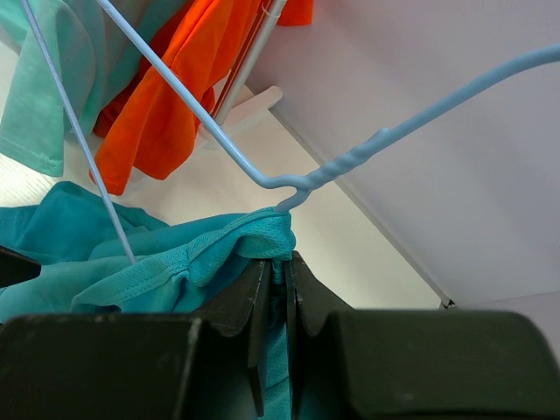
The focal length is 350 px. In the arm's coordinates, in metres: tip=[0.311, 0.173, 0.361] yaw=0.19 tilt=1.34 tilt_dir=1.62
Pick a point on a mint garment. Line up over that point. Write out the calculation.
Mint garment: at (189, 260)
Going straight down, the gripper lands at: (144, 332)
Offset right in the picture: about -0.035 m, after correcting for the viewing angle (in raw pixels, the point is right of the landing spot)
Offset up in the picture: about -0.004 m
Picture right, in the arm's axes = (cos(yaw), sin(yaw)) = (cos(0.19), sin(0.19)) = (0.982, 0.189)
Picture up, in the arm's axes = (-sin(yaw), cos(yaw)) = (-0.189, 0.982)
Move = offset right * picture right + offset up * picture up = -0.035 * (0.982, 0.189) + (-0.004) * (-0.189, 0.982) = (-0.034, -0.011) m
Goal = tip + move = (0.311, 0.173) + (-0.034, -0.011) = (0.277, 0.162) m
Distance to move = sqrt((-0.034)^2 + (-0.011)^2) = 0.036 m
Lined up before moving (within 0.02 m)? 0.036 >= 0.02, so no
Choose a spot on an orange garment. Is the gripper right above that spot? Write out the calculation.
Orange garment: at (149, 127)
Going straight down, the gripper lands at: (144, 332)
Offset right in the picture: about -0.052 m
Offset up in the picture: about 0.160 m
Picture right, in the arm's axes = (cos(yaw), sin(yaw)) = (cos(0.19), sin(0.19)) = (0.982, 0.189)
Picture up, in the arm's axes = (-sin(yaw), cos(yaw)) = (-0.189, 0.982)
Move = offset right * picture right + offset up * picture up = -0.052 * (0.982, 0.189) + 0.160 * (-0.189, 0.982) = (-0.081, 0.147) m
Goal = tip + move = (0.311, 0.173) + (-0.081, 0.147) = (0.230, 0.320) m
Distance to move = sqrt((-0.081)^2 + 0.147^2) = 0.168 m
Lined up (within 0.02 m)? 0.168 >= 0.02, so no
